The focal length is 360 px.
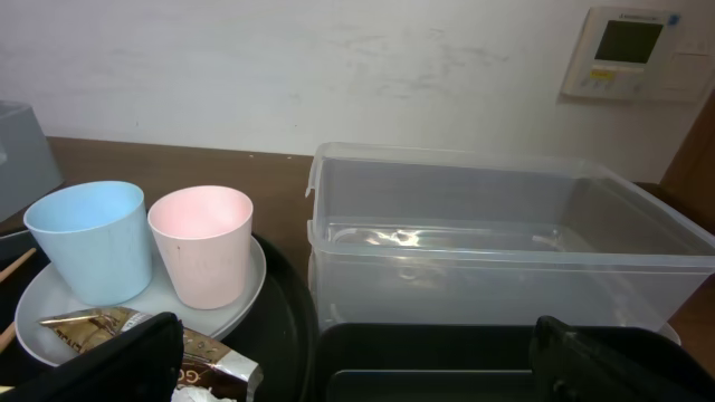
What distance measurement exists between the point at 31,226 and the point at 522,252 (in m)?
0.333

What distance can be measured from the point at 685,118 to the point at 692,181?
0.105 metres

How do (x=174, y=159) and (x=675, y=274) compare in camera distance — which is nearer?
(x=675, y=274)

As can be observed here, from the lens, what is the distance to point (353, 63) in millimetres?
552

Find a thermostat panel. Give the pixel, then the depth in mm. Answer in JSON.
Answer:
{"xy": [631, 50], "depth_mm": 531}

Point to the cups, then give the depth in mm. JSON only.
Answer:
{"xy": [201, 246], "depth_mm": 246}

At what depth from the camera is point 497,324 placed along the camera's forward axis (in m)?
0.289

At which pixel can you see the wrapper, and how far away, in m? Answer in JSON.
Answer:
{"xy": [207, 360], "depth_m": 0.209}

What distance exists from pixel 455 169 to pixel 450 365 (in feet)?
0.698

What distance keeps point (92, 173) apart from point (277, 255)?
0.355 meters

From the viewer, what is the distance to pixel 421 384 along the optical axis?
0.866ft

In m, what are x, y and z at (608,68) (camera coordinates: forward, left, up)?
(0.545, -0.386, 0.200)

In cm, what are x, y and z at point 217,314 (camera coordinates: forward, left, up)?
(30.4, 11.5, -9.6)

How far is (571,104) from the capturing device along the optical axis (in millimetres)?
580

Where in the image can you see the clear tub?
[492,246]

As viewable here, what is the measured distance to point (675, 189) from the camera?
62.7 cm

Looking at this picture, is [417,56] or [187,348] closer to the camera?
[187,348]

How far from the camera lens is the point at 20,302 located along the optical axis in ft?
0.890

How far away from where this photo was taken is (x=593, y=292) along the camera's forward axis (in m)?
0.274

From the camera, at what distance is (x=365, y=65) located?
553 millimetres

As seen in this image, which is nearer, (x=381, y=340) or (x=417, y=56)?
(x=381, y=340)
